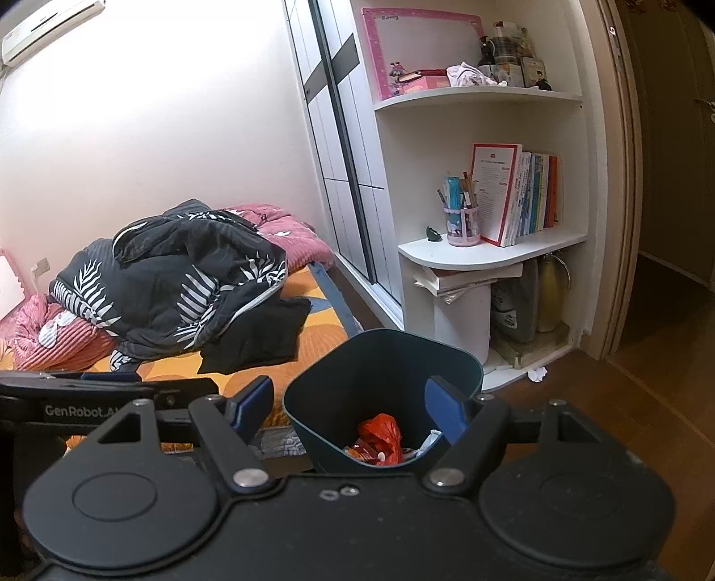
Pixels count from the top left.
(1) Where in the image can you see a small white scrap?
Solution: (536,374)
